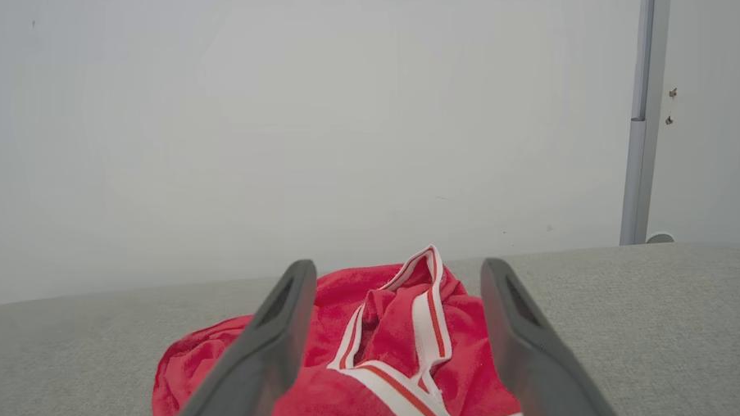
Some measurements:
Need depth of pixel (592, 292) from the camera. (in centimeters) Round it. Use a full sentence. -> From where the picture was taken, pixel (592, 292) is about 33 cm away.
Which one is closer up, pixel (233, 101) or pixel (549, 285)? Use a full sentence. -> Of pixel (233, 101) and pixel (549, 285), the camera is closer to pixel (549, 285).
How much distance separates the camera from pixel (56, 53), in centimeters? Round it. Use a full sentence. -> In this image, the depth of pixel (56, 53) is roughly 49 cm.
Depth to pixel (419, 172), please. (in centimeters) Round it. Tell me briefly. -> The camera sees pixel (419, 172) at a depth of 53 cm.
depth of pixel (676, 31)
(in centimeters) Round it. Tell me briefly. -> Measured from the camera, pixel (676, 31) is 46 cm away.
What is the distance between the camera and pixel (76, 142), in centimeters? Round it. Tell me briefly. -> The photo places pixel (76, 142) at a depth of 53 cm.
